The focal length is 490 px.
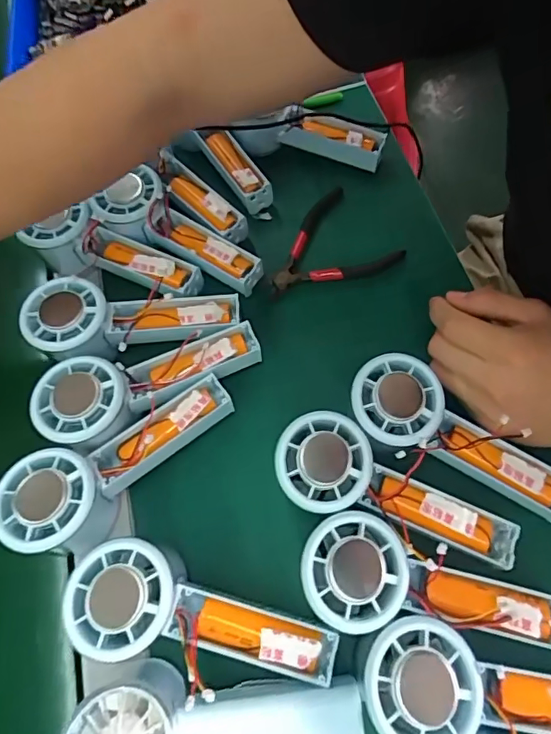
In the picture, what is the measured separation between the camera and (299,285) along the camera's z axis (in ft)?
1.31

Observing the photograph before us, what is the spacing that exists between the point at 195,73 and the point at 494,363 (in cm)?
24.2

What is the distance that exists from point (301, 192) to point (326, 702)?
0.37 metres

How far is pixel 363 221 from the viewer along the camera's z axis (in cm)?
41.6

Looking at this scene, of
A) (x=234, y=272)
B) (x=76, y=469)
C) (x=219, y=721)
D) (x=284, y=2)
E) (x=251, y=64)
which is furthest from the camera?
(x=234, y=272)

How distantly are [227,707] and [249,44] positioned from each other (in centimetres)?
34.9

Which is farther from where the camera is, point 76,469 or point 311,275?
point 311,275

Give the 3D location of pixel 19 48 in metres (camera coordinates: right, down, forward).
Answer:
(-0.285, -0.357, 0.527)

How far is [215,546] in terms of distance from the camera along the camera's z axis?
357 millimetres

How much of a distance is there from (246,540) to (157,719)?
0.354ft

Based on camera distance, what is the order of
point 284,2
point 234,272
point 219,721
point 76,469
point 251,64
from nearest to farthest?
point 284,2 < point 251,64 < point 219,721 < point 76,469 < point 234,272

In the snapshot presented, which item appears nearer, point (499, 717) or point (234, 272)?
point (499, 717)

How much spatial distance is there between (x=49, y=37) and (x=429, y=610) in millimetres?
662

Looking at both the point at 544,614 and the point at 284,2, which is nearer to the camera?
the point at 284,2

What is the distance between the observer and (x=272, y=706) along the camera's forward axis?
11.36 inches

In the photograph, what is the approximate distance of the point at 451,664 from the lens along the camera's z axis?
263mm

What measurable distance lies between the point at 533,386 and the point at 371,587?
14.7 centimetres

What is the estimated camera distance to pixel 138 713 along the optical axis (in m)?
0.29

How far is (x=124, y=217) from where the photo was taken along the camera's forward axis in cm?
38.5

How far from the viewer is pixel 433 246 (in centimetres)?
39.7

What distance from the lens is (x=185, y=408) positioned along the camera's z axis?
1.158 ft

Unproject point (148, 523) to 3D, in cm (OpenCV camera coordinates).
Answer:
(-8.3, 10.2, 35.8)

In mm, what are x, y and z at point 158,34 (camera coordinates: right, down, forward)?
(-63, -182, 250)
